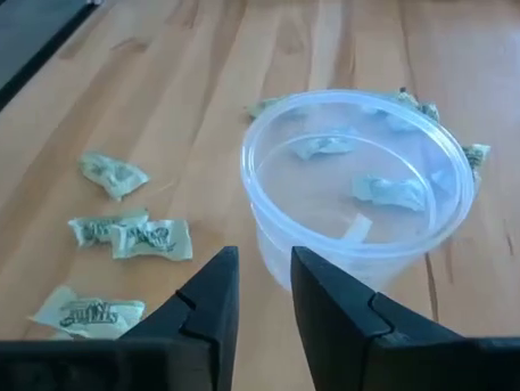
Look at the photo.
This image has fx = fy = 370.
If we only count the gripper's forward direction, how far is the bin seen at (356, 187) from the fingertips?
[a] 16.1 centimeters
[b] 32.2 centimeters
[a] 16.1 centimeters

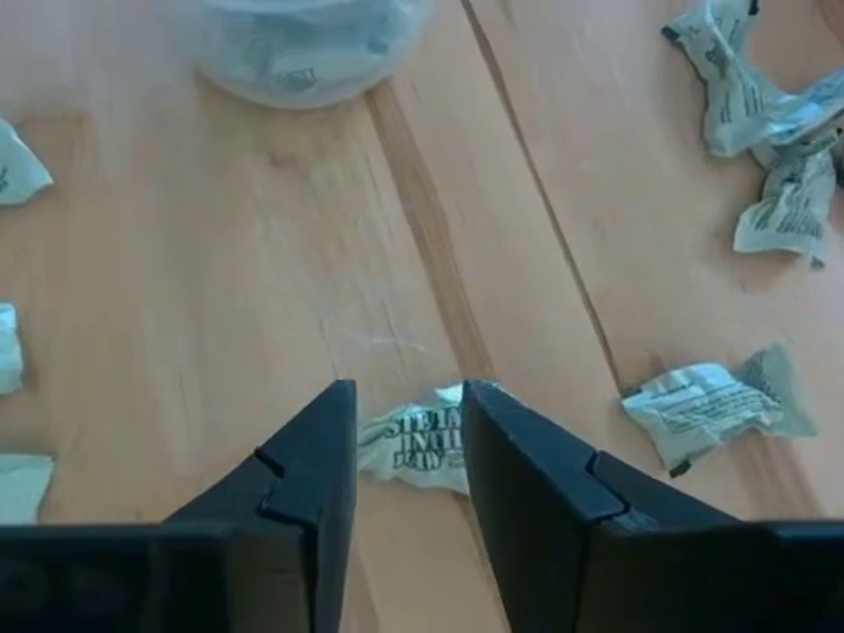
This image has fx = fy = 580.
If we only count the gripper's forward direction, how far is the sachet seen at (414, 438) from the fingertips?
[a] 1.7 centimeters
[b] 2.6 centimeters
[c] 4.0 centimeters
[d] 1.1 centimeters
[c] 4.0 centimeters

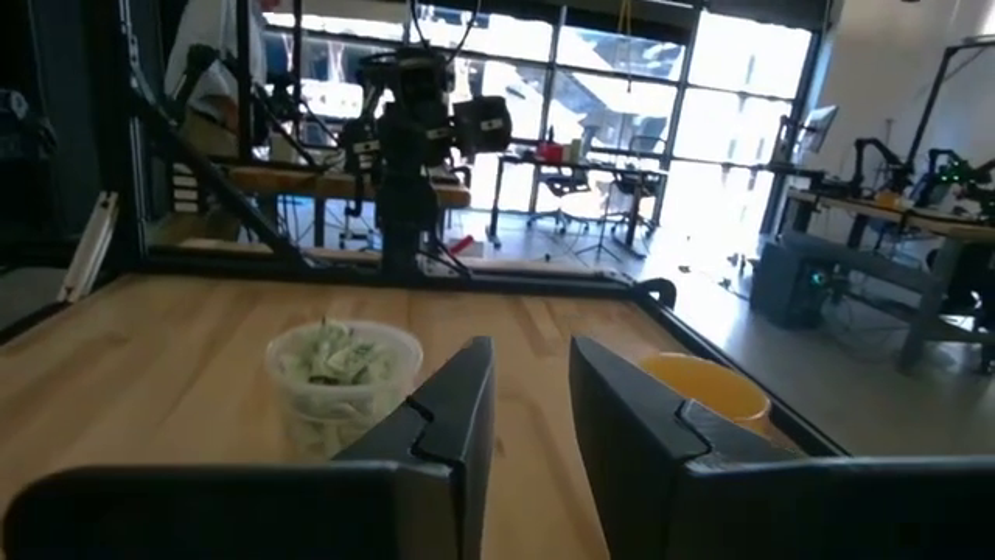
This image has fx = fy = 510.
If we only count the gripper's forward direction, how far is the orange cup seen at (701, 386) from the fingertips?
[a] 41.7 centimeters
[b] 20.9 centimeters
[b] 20.9 centimeters

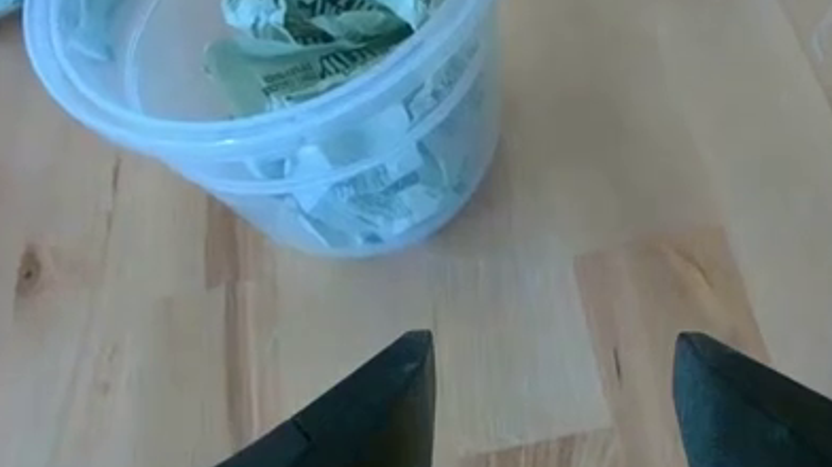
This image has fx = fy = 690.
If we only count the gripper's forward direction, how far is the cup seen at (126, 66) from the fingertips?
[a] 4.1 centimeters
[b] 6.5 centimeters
[b] 6.5 centimeters

